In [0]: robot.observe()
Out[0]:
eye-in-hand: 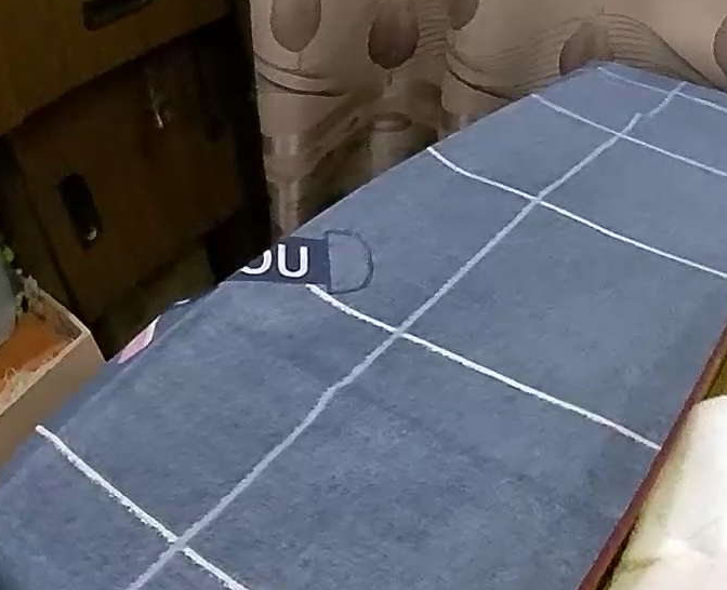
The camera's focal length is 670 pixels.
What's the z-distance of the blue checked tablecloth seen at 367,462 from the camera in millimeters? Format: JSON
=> {"result_mm": 220}
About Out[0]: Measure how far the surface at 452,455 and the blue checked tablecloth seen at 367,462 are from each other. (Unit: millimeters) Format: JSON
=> {"result_mm": 29}
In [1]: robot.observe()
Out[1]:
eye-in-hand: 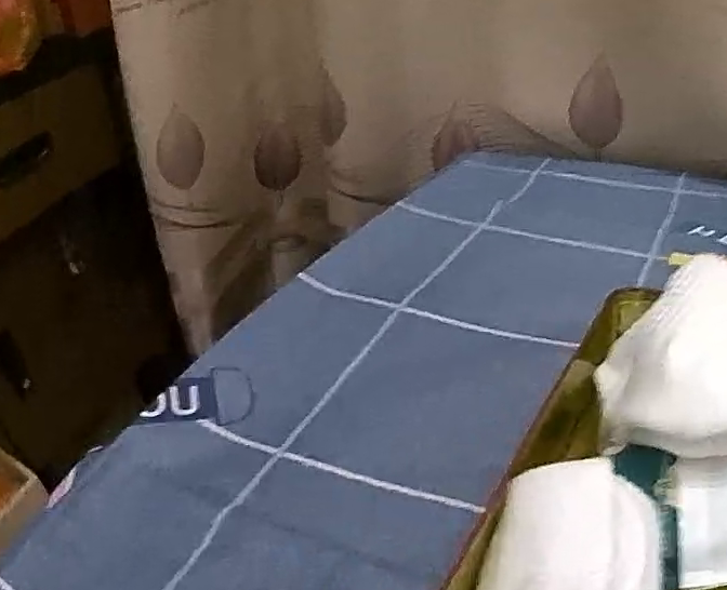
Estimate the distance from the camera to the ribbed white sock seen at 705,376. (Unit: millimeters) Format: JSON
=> {"result_mm": 196}
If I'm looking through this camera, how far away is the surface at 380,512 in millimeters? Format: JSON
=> {"result_mm": 259}
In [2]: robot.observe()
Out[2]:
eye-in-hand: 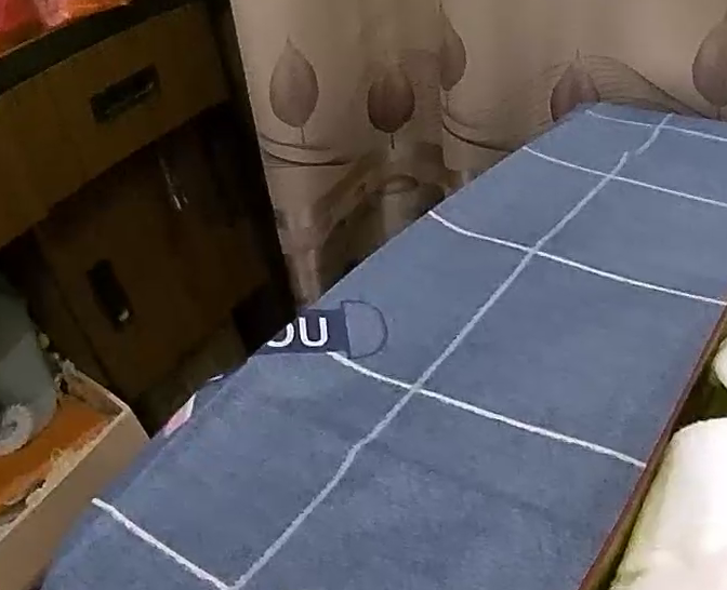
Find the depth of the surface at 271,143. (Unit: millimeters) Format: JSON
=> {"result_mm": 678}
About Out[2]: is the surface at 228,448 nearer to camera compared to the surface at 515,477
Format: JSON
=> {"result": false}
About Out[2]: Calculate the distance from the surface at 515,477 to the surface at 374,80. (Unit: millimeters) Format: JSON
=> {"result_mm": 583}
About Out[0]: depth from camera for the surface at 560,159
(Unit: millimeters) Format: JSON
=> {"result_mm": 390}
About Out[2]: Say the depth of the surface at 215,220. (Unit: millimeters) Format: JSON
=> {"result_mm": 867}
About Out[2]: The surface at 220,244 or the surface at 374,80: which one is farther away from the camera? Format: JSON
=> {"result": "surface at 220,244"}
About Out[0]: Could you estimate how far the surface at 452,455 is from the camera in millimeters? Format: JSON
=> {"result_mm": 220}
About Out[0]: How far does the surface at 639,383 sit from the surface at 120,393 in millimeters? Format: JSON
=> {"result_mm": 207}
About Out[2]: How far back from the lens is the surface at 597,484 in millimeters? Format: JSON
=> {"result_mm": 232}
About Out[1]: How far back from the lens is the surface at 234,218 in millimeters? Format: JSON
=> {"result_mm": 740}
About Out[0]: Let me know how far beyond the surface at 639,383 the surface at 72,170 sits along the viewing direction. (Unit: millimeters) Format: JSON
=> {"result_mm": 467}
